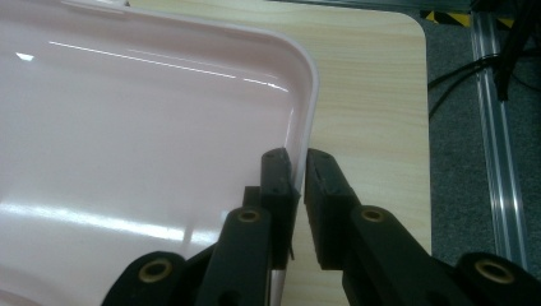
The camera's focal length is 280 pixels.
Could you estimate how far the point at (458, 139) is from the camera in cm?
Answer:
It's about 84.6 centimeters away.
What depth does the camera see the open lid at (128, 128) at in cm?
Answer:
Somewhere near 17.8 centimeters.
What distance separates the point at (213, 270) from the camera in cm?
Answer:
The point at (213, 270) sits about 5.2 centimeters away.
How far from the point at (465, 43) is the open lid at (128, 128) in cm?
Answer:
My estimate is 111.8 centimeters.
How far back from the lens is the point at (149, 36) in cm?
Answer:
Depth: 17.2 centimeters.
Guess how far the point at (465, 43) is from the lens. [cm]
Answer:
I'd say 92.8 centimeters.
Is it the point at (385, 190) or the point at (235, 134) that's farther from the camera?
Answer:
The farther one is the point at (385, 190).
